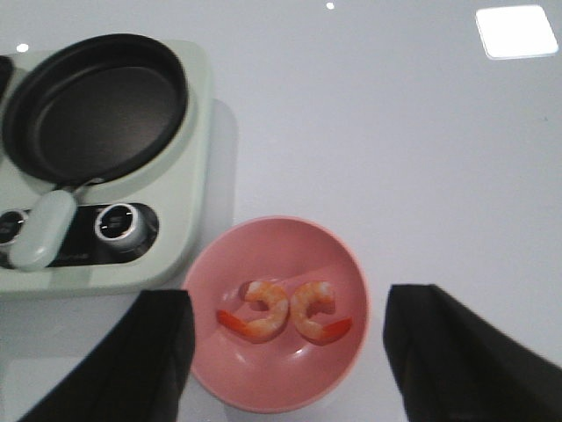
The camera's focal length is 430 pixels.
Operator: Point <55, 353> and point <392, 54>: how much farther off is the second one, in cm? No need to be exact.
Robot: 12
Operator: How far is it from point <200, 403> over to point <342, 196>, in cm? No need to be exact.
Robot: 21
Operator: Estimate the distance between the camera and point <200, 403>. [cm] No need to be exact.
Robot: 33
